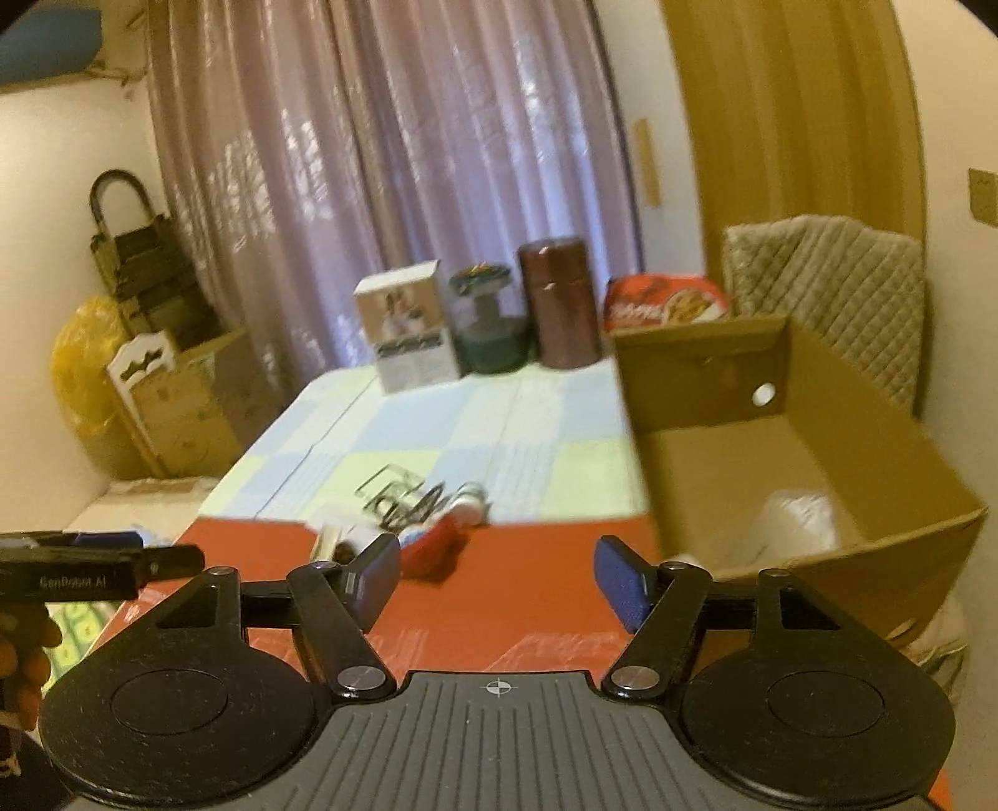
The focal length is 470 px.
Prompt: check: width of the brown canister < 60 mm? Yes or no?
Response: no

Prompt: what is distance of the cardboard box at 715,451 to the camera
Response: ~465 mm

